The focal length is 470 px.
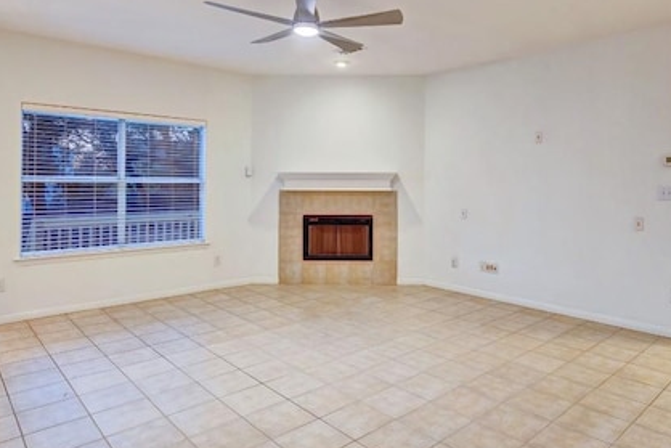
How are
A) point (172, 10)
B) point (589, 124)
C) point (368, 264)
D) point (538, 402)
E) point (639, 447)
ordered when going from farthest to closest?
point (368, 264) → point (589, 124) → point (172, 10) → point (538, 402) → point (639, 447)

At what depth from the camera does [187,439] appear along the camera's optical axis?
256cm

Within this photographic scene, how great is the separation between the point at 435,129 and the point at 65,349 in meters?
4.31

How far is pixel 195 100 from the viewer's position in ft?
17.9

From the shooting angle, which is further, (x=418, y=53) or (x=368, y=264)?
(x=368, y=264)

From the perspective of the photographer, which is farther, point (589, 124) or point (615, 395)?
point (589, 124)

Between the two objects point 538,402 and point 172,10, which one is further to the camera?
point 172,10

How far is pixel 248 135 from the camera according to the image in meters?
5.88

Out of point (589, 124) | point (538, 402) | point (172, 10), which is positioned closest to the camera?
point (538, 402)

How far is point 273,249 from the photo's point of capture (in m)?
6.03

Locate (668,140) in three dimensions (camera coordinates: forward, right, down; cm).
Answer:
(371, 281, -70)

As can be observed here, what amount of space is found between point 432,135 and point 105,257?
3.90m

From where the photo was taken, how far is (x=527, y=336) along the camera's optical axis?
3.98m

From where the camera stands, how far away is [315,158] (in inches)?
231

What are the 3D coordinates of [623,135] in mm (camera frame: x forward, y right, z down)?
(3988, 2603, -798)

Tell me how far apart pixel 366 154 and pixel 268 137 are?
1.25 m

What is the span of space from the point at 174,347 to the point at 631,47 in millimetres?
4612

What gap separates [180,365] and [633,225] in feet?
12.7

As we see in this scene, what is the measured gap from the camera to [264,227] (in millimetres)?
6008

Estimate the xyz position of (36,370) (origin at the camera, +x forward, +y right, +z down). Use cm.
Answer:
(350, -204, 98)

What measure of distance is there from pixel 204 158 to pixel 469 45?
10.7 ft

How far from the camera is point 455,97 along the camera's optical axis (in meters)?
5.38

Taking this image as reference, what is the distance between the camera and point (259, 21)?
372 cm
